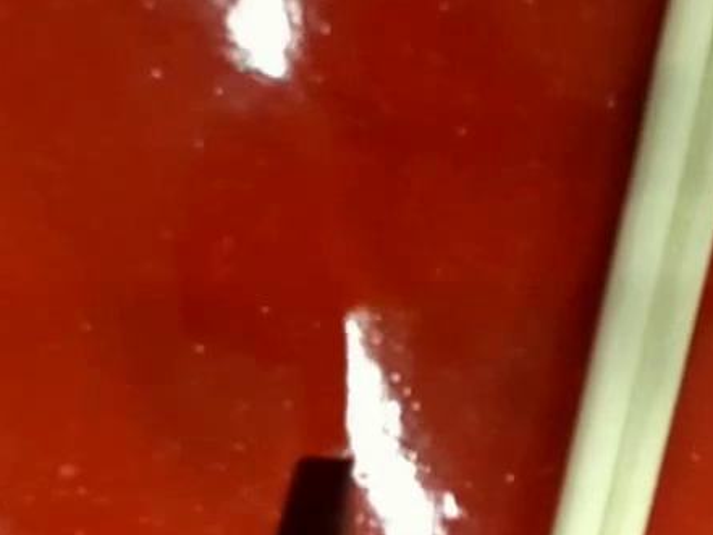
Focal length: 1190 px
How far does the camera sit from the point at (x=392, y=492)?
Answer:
16.7cm
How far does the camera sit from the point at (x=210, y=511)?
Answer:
16.7cm
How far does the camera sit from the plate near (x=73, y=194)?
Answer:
15.2cm
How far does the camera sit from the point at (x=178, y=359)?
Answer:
15.9cm
